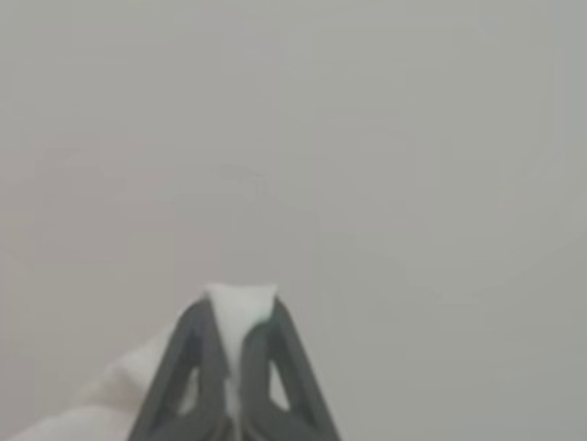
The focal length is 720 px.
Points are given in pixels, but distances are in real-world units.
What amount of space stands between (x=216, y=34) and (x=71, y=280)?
172 mm

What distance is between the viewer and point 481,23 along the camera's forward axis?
41.0cm

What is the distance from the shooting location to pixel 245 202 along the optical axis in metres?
0.424

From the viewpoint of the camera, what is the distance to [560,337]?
429 millimetres

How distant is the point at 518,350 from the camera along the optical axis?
0.429 m

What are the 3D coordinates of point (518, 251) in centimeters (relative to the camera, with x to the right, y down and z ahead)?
(12.6, 1.7, 42.4)

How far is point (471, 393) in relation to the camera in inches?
17.05

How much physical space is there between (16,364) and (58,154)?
0.135 meters

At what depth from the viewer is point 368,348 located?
0.432 metres

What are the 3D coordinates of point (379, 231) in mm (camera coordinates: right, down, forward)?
(49, 6, 424)

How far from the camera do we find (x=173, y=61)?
16.26 inches

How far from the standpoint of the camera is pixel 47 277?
16.94 inches

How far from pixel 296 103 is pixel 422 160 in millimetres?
79

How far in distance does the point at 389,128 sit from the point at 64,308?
22.3 centimetres

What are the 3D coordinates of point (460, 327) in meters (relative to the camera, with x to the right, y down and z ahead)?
(0.095, 0.061, 0.429)

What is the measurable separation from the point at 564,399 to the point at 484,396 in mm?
45

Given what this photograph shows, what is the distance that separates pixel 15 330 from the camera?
17.12 inches
